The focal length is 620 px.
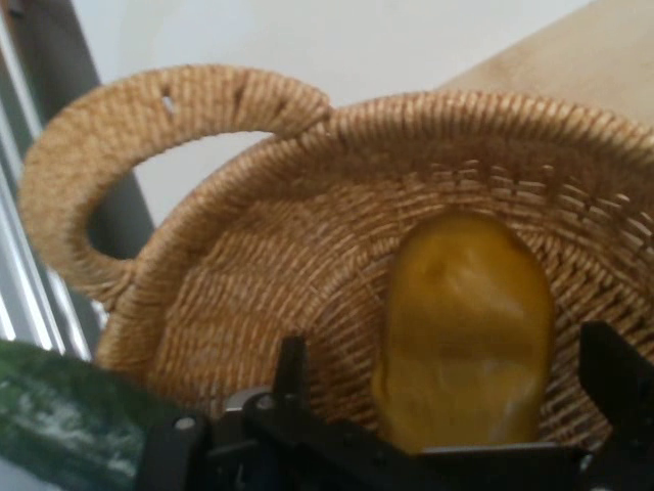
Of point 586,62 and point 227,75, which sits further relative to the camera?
point 586,62

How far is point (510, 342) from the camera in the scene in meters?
0.193

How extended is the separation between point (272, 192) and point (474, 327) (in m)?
0.082

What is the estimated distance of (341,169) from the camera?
8.31 inches

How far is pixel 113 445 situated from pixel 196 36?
19.5 centimetres

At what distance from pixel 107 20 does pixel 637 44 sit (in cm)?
24.9

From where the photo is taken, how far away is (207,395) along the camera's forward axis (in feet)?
0.886

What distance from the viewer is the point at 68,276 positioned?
0.648 feet

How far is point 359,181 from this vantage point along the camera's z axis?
227 millimetres

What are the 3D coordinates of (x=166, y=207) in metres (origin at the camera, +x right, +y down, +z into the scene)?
(-0.083, -0.019, 0.319)

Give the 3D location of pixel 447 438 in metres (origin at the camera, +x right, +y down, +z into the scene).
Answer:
(0.038, 0.062, 0.198)

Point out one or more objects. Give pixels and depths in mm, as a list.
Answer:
- basket wall [235,296]: 256 mm
- cucumber [61,423]: 189 mm
- potato [464,328]: 196 mm

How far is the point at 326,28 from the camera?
271 mm

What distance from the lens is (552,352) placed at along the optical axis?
198 mm

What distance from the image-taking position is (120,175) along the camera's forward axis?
0.532 feet

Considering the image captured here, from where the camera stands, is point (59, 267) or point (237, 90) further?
point (59, 267)

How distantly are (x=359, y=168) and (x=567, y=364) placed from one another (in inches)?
4.11

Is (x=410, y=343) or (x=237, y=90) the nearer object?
(x=237, y=90)
